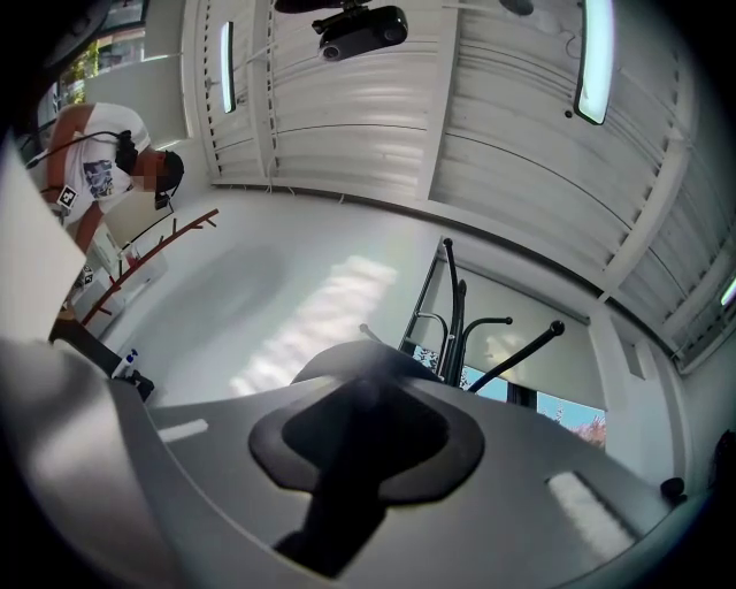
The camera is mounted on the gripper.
**Question:** Which one is farther, camera-wise: pixel <398, 223> or pixel <252, 274>?
**Answer:** pixel <398, 223>

**Question:** Based on this photo, what's the distance between pixel <327, 209> and pixel <345, 331> in mm?
**Answer:** 1131

**Question:** Of pixel <382, 237> and pixel <327, 209>, which is a longer way from the camera?
**Answer:** pixel <327, 209>

**Question:** Identify whichever of pixel <345, 331> and pixel <416, 264> lies farther from the camera.
**Answer:** pixel <416, 264>

**Question:** Tell me the distance from the viewpoint to pixel <284, 178>. In mm, please.
**Answer:** 1591

